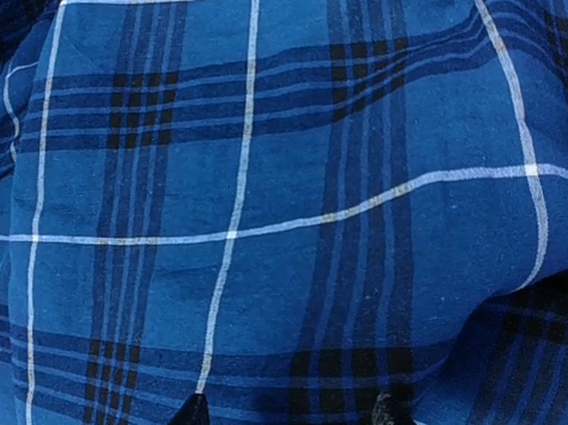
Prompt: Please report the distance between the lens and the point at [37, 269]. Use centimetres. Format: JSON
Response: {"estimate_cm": 17.1}

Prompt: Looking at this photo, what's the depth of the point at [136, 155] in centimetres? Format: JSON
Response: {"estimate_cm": 17.7}

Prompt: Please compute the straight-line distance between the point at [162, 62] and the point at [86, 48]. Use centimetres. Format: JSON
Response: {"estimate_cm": 4.3}

